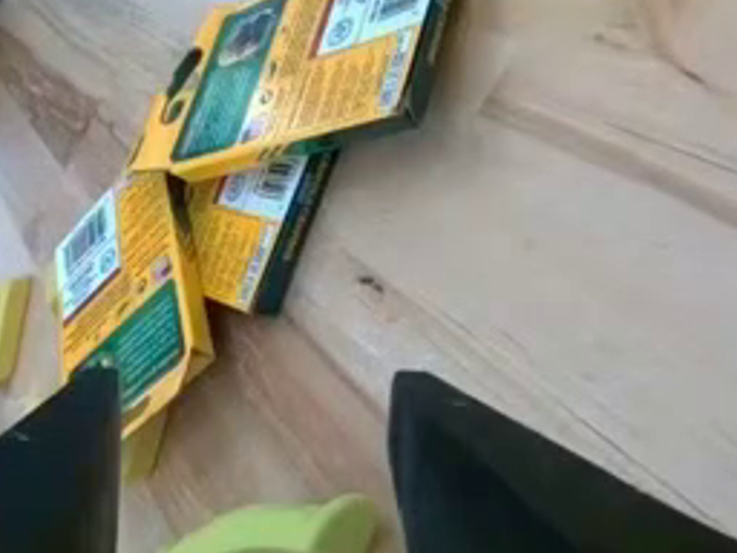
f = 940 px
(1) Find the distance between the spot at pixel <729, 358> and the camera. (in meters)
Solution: 0.19 meters.
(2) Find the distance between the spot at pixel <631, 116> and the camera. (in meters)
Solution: 0.22 meters.
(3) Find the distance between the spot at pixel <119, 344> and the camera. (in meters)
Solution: 0.31 meters.
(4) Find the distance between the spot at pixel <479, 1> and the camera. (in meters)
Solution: 0.27 meters.
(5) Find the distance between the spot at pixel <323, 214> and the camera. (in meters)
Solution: 0.29 meters.
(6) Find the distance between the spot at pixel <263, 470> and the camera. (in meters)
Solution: 0.27 meters.
